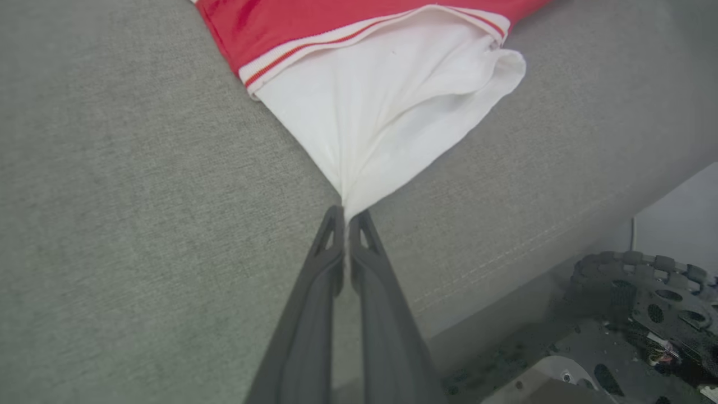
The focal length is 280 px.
- How much distance separates the camera from the point at <319, 97>?
- 0.152 m
- How much distance separates the camera from the point at <474, 48>?
- 0.166 m
- How much distance separates the camera from the point at <378, 294>?
- 0.068 m
